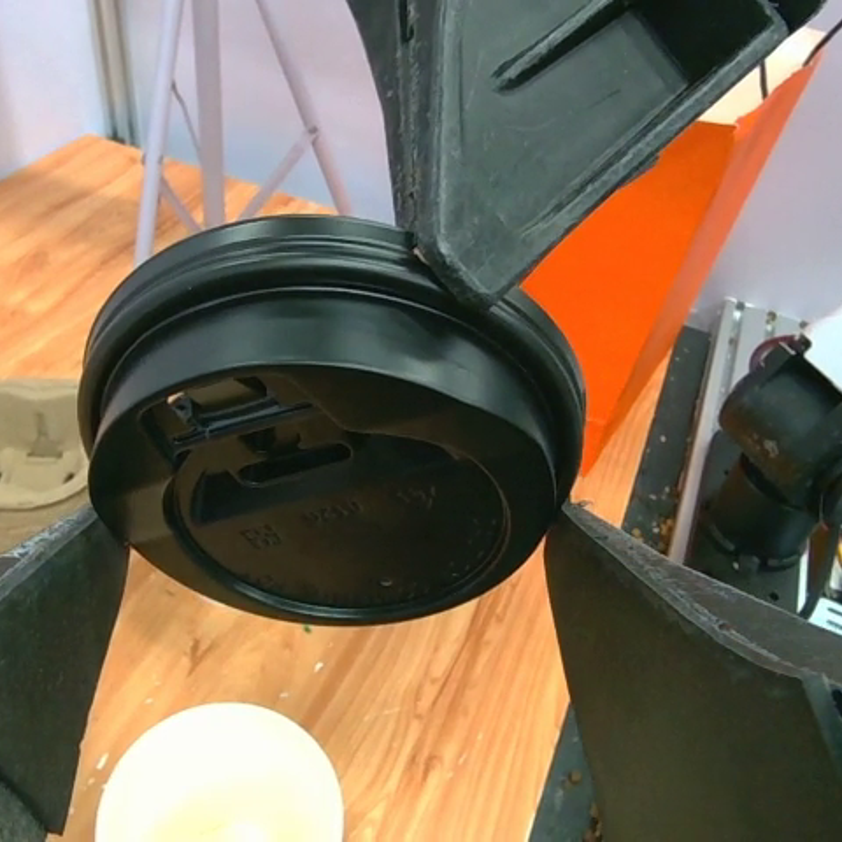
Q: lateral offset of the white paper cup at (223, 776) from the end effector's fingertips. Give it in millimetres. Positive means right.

-45

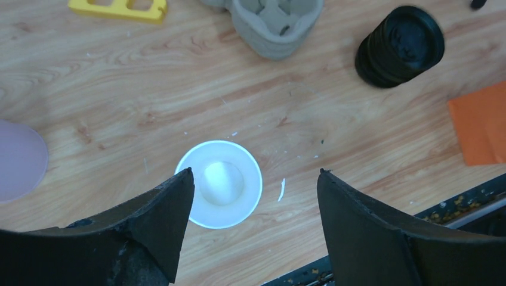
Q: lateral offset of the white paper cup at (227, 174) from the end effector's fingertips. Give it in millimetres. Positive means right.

-41

